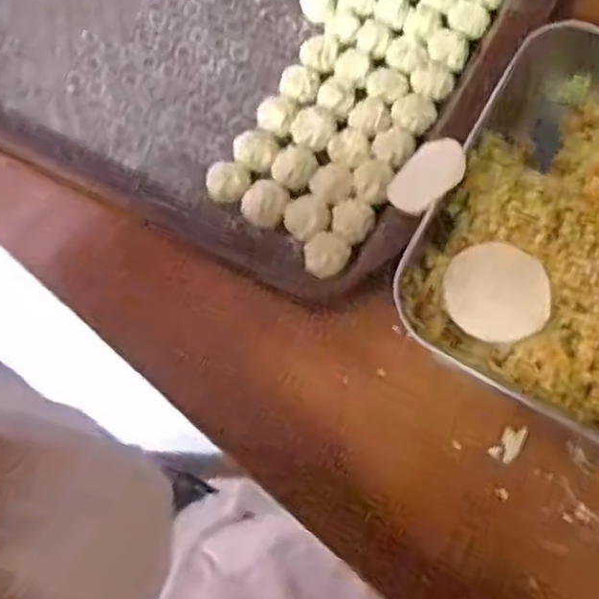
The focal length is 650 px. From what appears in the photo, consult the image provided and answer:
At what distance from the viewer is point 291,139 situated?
1.175 feet

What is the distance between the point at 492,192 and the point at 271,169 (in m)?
0.124

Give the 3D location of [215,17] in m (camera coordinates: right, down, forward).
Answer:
(-0.052, -0.179, 0.406)

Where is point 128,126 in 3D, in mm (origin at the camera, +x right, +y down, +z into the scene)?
(-97, -103, 396)

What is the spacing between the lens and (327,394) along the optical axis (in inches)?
13.39

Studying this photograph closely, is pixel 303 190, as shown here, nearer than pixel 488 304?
No

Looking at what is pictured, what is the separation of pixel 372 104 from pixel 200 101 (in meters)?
0.106

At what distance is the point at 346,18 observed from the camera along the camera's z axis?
0.374 meters

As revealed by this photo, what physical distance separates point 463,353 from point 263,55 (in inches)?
8.61

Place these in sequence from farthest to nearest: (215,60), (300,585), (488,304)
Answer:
(300,585), (215,60), (488,304)

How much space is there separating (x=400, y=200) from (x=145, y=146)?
0.158 m

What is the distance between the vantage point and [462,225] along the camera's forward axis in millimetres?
305

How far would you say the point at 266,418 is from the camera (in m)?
0.349

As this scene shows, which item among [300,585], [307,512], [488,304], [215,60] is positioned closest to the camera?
[488,304]

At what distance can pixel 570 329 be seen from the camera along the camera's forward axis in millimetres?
273

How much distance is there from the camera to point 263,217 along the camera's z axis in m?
0.347

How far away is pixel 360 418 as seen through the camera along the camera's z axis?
33.3 cm

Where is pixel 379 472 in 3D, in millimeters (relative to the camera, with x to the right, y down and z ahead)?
(41, 80, 328)

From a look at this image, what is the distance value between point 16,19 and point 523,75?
322mm

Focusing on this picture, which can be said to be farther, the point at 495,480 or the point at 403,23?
the point at 403,23

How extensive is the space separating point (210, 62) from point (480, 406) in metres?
0.255

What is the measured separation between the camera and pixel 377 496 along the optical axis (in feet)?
1.075
